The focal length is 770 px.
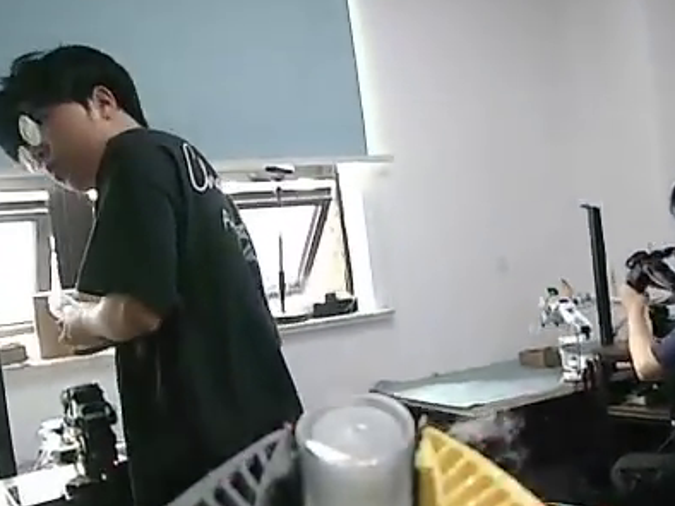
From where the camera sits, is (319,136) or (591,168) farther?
(591,168)

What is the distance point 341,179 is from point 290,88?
1.160ft

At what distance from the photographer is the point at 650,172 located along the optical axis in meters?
3.281

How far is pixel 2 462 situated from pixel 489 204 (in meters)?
2.051

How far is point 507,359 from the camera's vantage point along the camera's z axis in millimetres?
2940

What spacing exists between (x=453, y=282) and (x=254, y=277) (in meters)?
1.803

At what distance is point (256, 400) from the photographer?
1127mm

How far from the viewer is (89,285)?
1085 millimetres

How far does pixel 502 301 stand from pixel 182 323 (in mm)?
2087

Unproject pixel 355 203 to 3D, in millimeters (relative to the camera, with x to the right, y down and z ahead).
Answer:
(64, -176, 2744)

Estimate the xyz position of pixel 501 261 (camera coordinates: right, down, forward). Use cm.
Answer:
(64.7, 3.3, 302.4)

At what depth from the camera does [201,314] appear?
1113 millimetres

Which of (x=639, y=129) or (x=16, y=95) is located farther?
(x=639, y=129)

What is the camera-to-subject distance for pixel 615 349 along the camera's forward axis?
2.273 m

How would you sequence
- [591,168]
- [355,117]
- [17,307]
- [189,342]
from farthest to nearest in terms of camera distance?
1. [591,168]
2. [355,117]
3. [17,307]
4. [189,342]

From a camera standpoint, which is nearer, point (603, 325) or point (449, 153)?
point (603, 325)

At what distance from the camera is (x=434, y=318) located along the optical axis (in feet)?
9.320

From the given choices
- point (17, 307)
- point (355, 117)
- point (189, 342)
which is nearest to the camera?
point (189, 342)

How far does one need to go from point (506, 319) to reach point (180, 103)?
1.456m

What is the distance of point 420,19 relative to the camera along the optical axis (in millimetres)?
2975

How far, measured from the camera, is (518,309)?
302.6cm

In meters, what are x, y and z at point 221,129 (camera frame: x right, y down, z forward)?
(-0.370, -0.395, 2.532)

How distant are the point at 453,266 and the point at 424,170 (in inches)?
14.91
